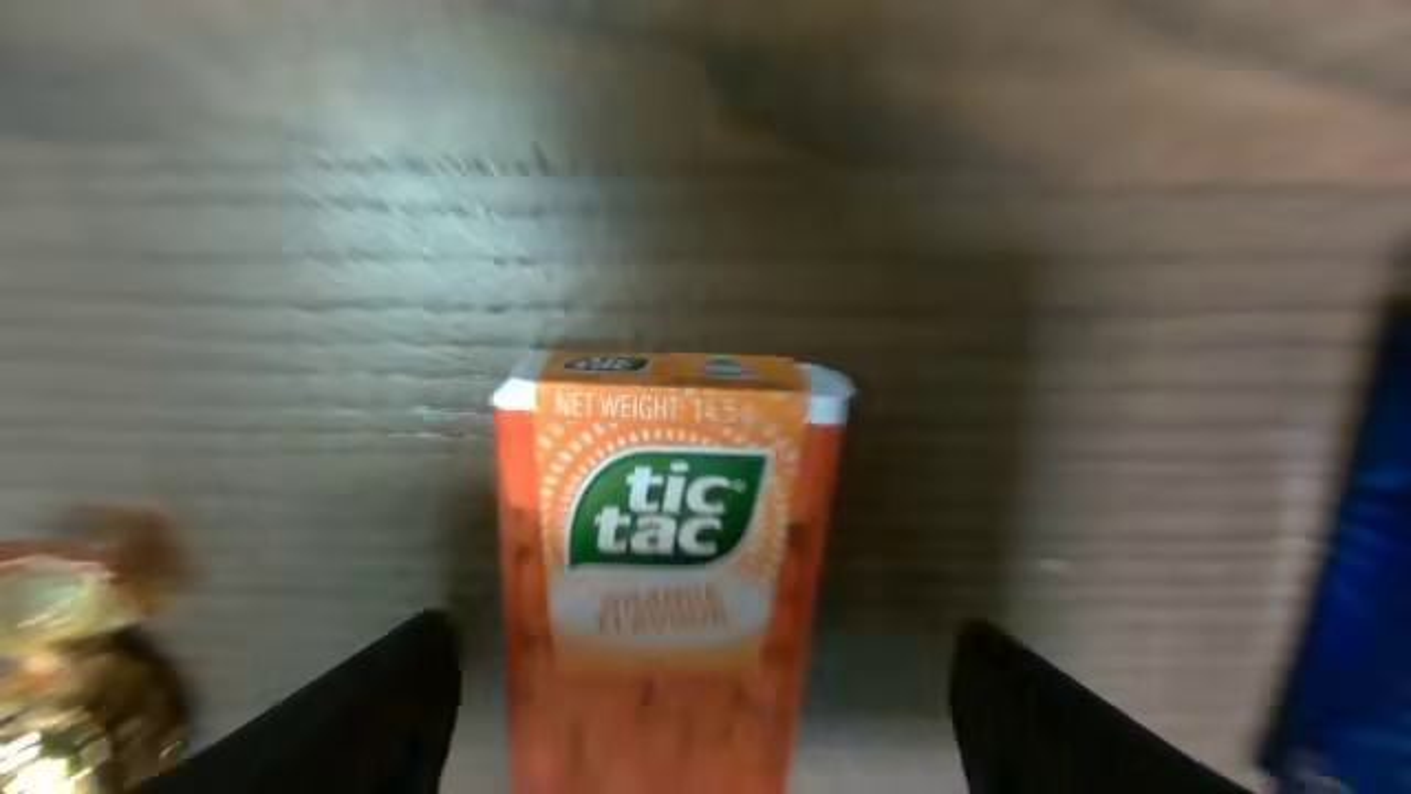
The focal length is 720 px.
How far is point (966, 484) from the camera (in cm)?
10.1
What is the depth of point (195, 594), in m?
0.097
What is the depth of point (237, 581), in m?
0.097
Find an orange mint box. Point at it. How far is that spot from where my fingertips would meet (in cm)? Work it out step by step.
Where the fingertips would meet: pixel (691, 663), depth: about 9.6 cm
Orange mint box: pixel (664, 448), depth: about 7.5 cm
Ahead = object depth - fingertip depth = 7.5 - 9.6 = -2.1 cm
Right of the fingertips: about -0.3 cm
Down from the fingertips: about -3.1 cm
Distance = sqrt(ahead^2 + right^2 + down^2) = sqrt((-2.1)^2 + (-0.3)^2 + (-3.1)^2) = 3.8 cm
